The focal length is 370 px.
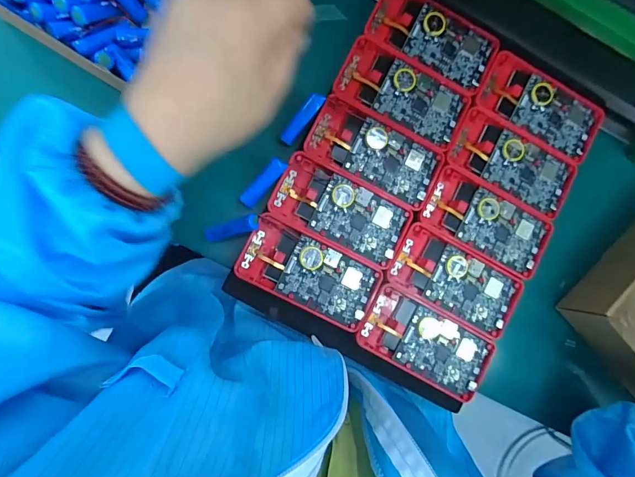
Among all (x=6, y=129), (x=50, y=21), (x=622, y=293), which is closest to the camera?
(x=6, y=129)

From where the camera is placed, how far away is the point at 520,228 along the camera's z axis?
1.184 ft

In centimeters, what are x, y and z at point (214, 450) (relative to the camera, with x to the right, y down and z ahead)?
(-5.2, 10.6, 18.1)

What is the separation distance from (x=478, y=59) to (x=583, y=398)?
362 mm

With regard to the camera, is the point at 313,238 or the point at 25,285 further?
the point at 313,238

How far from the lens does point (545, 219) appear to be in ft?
1.187

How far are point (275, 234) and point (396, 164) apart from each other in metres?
0.129

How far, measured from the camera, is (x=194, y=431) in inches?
7.00

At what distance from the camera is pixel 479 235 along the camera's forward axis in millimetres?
356

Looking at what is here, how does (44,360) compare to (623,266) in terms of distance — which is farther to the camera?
(623,266)

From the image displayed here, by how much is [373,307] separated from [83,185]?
0.801ft

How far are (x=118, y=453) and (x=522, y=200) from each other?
376mm

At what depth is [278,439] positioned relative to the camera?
0.672 feet

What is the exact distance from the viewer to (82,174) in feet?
0.648

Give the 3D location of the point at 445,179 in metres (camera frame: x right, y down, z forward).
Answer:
(0.119, -0.055, 0.353)

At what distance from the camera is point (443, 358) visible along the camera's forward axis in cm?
34.4

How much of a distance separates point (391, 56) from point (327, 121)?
0.285 feet

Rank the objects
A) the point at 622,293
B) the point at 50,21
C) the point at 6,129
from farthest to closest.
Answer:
1. the point at 622,293
2. the point at 50,21
3. the point at 6,129

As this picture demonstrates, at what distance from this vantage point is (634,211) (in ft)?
1.313

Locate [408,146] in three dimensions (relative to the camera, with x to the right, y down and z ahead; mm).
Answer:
(84, -86, 349)

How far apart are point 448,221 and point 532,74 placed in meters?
0.167

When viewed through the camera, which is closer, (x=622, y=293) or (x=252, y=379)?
(x=252, y=379)

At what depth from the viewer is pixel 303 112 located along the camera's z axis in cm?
33.3
